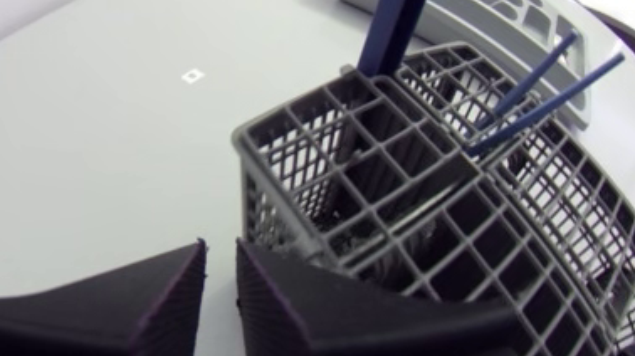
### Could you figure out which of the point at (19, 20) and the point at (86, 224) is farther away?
the point at (19, 20)

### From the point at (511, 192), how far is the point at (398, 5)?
8.1 cm

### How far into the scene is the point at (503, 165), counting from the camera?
14.2 cm

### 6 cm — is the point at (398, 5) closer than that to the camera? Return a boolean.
false

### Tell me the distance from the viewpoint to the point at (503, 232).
12.8 cm

